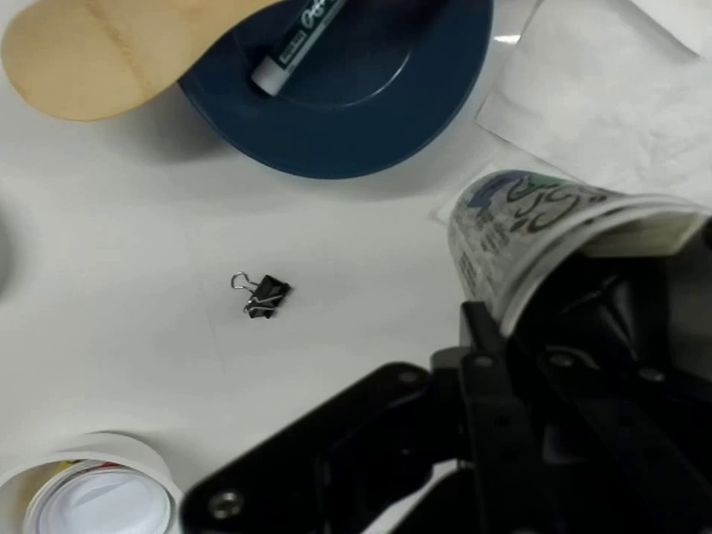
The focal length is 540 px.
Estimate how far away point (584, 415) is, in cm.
9.9
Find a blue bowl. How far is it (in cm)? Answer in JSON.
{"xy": [374, 93], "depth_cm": 36.5}
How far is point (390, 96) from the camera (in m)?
0.361
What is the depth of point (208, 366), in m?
0.452
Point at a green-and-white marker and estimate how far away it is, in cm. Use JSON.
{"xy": [282, 60], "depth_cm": 33.0}
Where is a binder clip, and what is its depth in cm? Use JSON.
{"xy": [269, 291], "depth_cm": 42.3}
